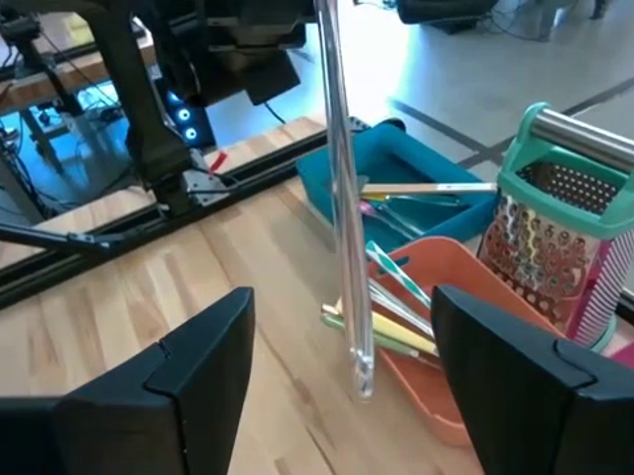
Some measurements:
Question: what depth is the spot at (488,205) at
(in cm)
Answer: 56.6 cm.

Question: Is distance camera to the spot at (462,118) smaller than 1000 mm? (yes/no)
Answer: No.

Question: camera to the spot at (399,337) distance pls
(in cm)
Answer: 43.9 cm.

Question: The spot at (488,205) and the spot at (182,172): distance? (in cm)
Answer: 44.7 cm.

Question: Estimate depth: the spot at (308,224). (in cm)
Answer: 66.9 cm.

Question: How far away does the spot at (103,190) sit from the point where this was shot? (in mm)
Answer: 2181 mm.

